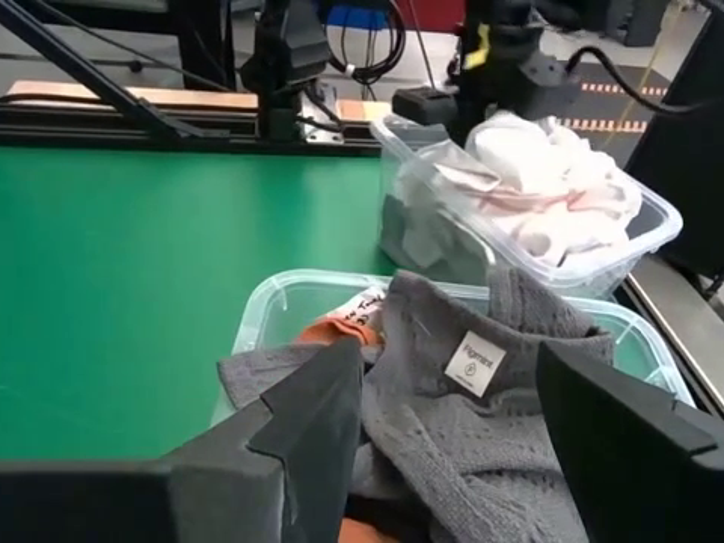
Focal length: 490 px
(1) Identify the one closer to the camera: point <426, 205> or point <299, 377>. Tell me briefly.
Solution: Depth-wise, of point <426, 205> and point <299, 377>, the nearer is point <299, 377>.
(2) Need depth of point <119, 415> from the camera. Tell me briefly.
Solution: The depth of point <119, 415> is 38.7 centimeters.
(3) Tell me how far into the scene point <24, 296> sits, measured from the camera. Tell me briefly.
Solution: The depth of point <24, 296> is 46.4 centimeters.
